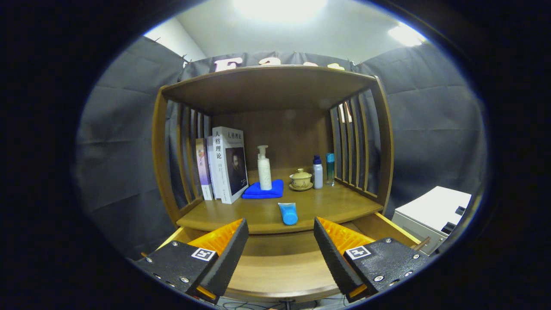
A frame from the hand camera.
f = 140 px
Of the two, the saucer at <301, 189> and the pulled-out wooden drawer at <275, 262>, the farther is the saucer.
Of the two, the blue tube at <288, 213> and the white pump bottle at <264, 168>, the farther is the white pump bottle.
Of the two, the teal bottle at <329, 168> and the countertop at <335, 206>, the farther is the teal bottle.
